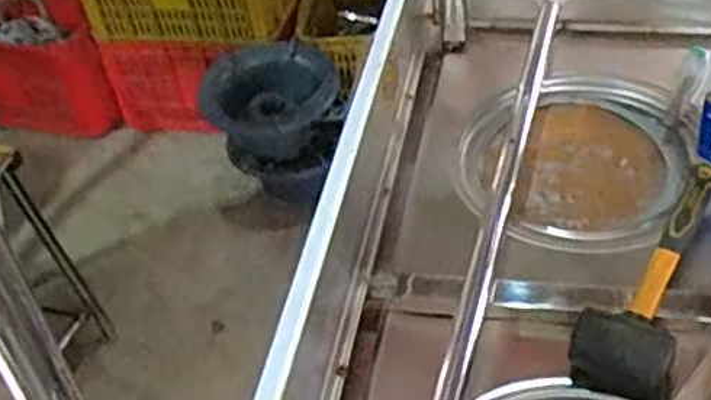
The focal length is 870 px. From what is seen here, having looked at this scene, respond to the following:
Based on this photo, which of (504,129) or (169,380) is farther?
(169,380)

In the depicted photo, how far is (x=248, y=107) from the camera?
2337mm

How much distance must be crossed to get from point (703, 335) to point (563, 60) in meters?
0.527

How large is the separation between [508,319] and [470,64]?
0.508 meters

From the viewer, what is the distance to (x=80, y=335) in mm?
2044

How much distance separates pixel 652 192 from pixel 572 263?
0.167 m

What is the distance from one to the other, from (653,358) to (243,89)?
5.494 feet

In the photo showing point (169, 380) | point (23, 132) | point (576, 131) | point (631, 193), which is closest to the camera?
point (631, 193)

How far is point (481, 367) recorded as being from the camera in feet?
3.149

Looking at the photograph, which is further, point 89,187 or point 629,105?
point 89,187

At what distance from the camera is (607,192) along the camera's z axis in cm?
111.2

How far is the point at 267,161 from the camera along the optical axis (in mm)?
2340

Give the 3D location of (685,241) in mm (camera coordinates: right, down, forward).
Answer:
(376, 47, 968)

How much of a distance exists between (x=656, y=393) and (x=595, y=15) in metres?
0.638

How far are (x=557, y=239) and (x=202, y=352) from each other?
4.053 ft

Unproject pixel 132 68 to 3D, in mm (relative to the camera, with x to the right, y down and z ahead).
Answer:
(-630, -373, 2536)

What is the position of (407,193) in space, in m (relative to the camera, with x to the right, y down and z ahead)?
(0.069, -0.009, 1.152)

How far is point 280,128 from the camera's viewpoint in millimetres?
2303

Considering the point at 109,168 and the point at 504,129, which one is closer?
the point at 504,129

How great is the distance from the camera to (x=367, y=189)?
1.053 meters

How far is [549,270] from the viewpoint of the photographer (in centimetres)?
101.9

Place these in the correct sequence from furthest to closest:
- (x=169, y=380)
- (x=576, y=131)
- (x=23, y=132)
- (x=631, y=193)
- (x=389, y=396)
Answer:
(x=23, y=132)
(x=169, y=380)
(x=576, y=131)
(x=631, y=193)
(x=389, y=396)

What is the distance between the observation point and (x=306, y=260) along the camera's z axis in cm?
76.2
